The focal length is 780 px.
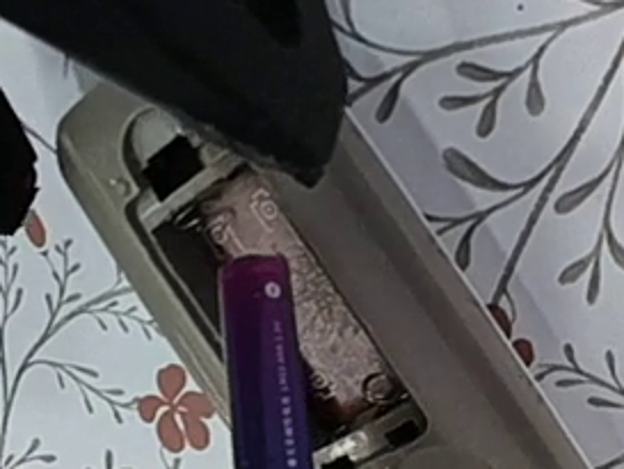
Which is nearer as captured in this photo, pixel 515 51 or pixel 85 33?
pixel 85 33

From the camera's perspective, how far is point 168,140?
122mm

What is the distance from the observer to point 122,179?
12.4 centimetres

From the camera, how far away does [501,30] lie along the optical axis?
12.2 centimetres

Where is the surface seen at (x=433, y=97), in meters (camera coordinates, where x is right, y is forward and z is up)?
(0.020, 0.128, 0.023)

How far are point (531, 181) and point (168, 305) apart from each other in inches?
2.47

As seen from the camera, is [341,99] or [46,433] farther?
[46,433]

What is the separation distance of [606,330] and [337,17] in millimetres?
71

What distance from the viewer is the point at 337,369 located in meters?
0.123

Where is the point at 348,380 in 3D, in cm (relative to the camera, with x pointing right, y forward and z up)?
(0.6, 12.3, -2.3)

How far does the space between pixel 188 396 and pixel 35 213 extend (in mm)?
50

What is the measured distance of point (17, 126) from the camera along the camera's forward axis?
0.131 metres

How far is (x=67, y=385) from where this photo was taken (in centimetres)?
16.5

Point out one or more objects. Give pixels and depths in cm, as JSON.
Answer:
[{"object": "battery", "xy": [266, 406], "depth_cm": 9.7}]

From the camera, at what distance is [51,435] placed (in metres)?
0.170

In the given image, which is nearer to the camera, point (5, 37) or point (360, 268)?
point (360, 268)

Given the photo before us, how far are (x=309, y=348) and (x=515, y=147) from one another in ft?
0.153

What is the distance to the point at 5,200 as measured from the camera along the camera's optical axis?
0.128 m
